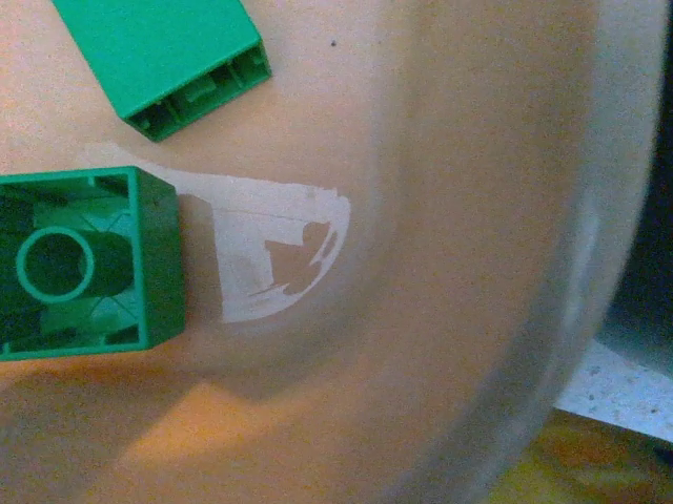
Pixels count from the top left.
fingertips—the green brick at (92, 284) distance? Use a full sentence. From the fingertips, the distance to the green brick at (92, 284) comes to 58 mm.
